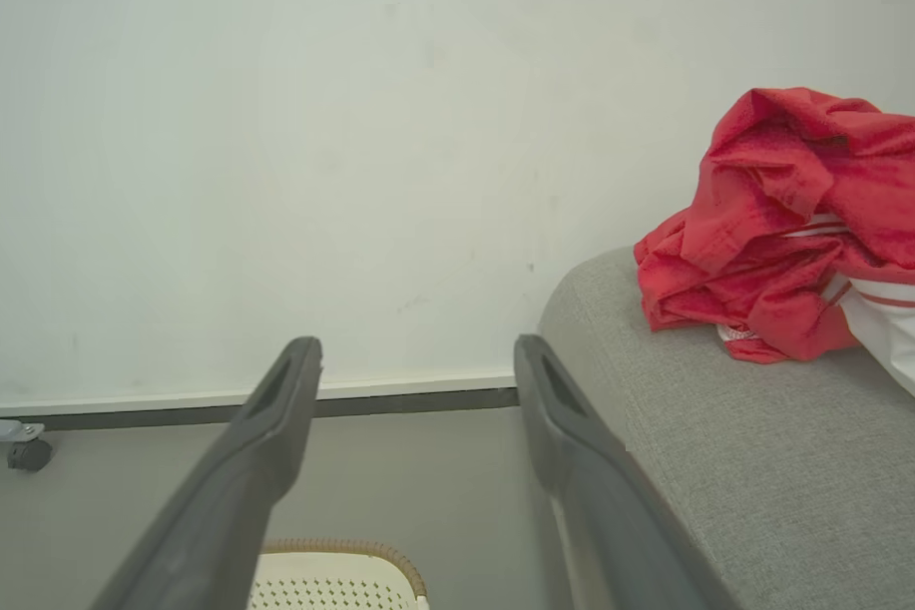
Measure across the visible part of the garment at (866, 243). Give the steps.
Actual size: about 14.4 cm
Endpoints: (837, 347), (902, 116)
Apparent size = sqrt((902 - 837)^2 + (347 - 116)^2) = 240 px
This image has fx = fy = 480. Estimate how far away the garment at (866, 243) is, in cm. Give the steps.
Distance from the camera = focal length * actual size / apparent size = 480 * 14.4 / 240 = 28.8 cm
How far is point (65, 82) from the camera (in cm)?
59.8
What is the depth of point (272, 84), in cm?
58.8
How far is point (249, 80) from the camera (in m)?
0.586
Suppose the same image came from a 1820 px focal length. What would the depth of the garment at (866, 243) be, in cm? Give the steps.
Distance from the camera = focal length * actual size / apparent size = 1820 * 14.4 / 240 = 109.2 cm
